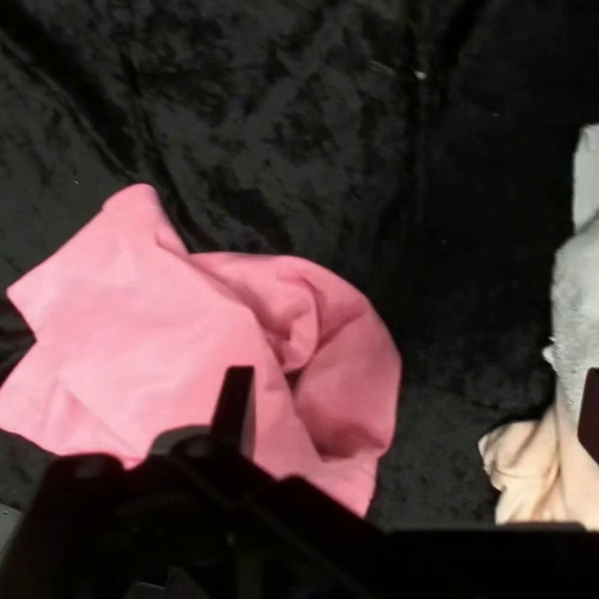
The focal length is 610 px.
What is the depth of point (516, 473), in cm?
36.8
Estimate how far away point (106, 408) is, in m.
0.363
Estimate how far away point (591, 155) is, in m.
0.344
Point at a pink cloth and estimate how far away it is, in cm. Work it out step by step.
Pixel: (149, 314)
Opposite edges: (13, 302), (398, 378)
Size in pixels = sqrt((398 - 13)**2 + (378 - 302)**2) = 392 px
Actual size ~ 23.7 cm
Depth = focal length * actual size / size in pixels = 610 * 23.7 / 392 = 36.9 cm
